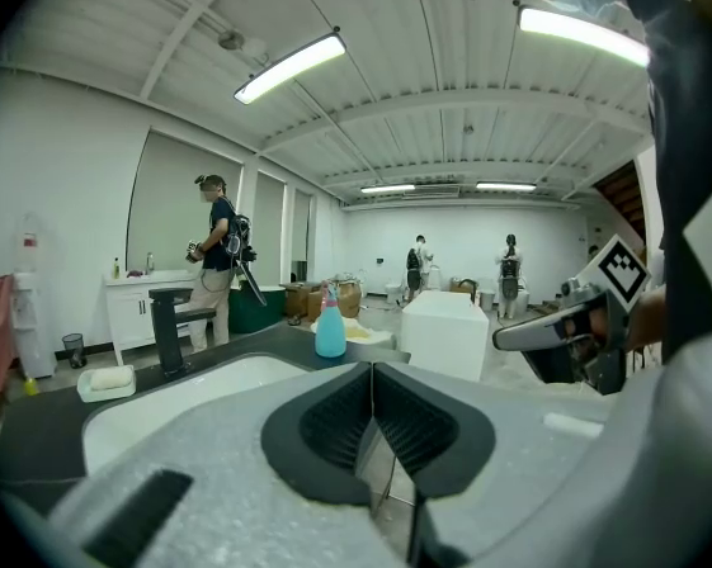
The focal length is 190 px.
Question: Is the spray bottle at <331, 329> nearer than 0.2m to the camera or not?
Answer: No

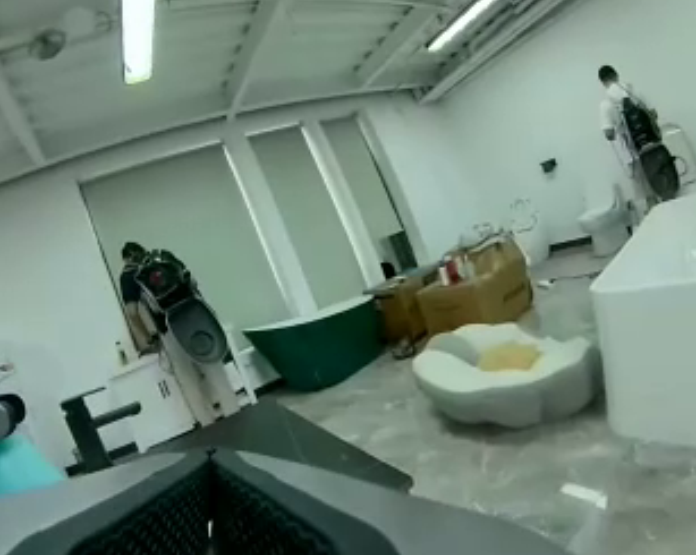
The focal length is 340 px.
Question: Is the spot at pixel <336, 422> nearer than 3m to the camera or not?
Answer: Yes

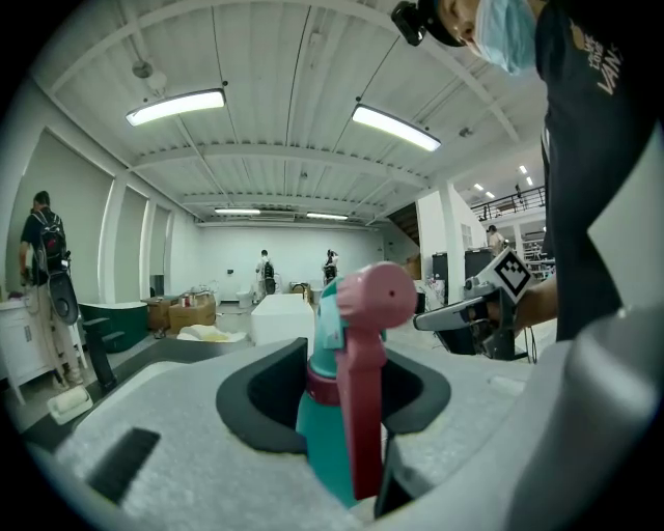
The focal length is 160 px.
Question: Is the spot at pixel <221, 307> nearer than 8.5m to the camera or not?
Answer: Yes

